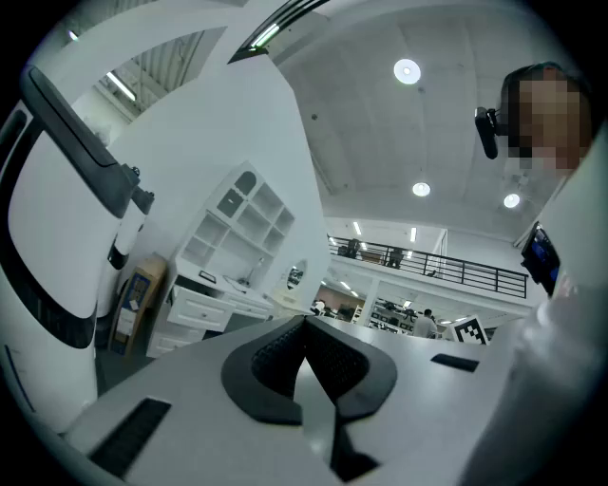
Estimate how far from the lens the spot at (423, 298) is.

3.7 m

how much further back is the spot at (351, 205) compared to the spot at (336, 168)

0.9 m

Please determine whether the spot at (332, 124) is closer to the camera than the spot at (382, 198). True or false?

True

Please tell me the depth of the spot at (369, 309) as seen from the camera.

3.8 m

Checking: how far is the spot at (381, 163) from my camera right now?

4.4 m

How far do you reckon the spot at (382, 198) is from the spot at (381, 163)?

1.5 m

